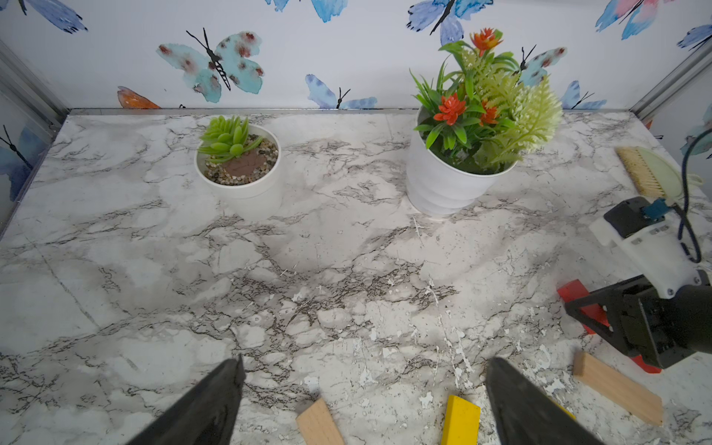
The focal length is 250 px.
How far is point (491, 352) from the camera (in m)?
0.303
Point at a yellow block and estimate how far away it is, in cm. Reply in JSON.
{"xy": [461, 428], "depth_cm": 25.1}
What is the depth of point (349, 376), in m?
0.274
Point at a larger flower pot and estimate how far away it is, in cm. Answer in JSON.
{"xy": [443, 189], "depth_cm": 30.7}
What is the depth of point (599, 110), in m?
0.575
